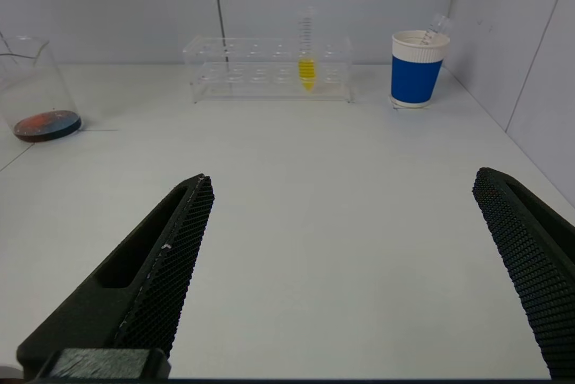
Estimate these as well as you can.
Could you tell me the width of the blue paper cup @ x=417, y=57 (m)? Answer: 0.063
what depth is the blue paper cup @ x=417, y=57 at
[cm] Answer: 45.4
